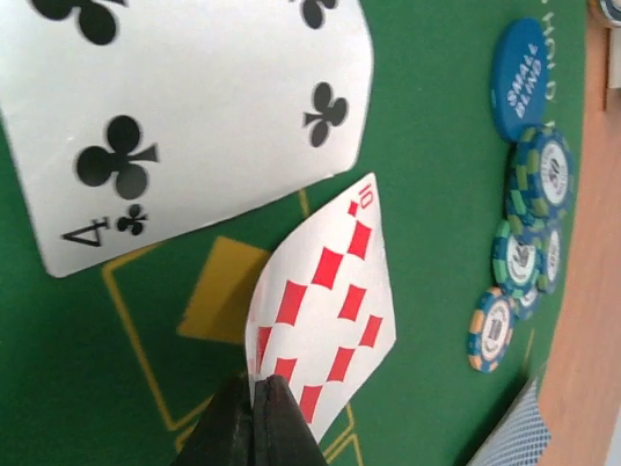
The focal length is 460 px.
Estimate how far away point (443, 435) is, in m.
0.19
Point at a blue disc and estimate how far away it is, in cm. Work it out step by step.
Position in the image: (519, 79)
Edge pixels: (519, 20), (519, 137)
Apparent size = 137 − 20 = 117 px
Real size ≈ 4.5 cm
Distance from the camera = focal length × real size ÷ apparent size = 460 × 4.5 ÷ 117 = 17.7 cm
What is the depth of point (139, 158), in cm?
8.5
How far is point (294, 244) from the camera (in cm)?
11.1
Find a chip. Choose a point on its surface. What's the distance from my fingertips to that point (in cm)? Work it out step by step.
Where the fingertips would meet: at (256, 393), depth ≈ 9.6 cm
Chip: at (494, 321), depth ≈ 20.1 cm
Ahead = object depth − fingertip depth = 20.1 − 9.6 = 10.5 cm
Right of the fingertips ≈ 10.8 cm
Down from the fingertips ≈ 0.4 cm
Straight-line distance = √(ahead² + right² + down²) = √(10.5² + 10.8² + 0.4²) = 15.1 cm
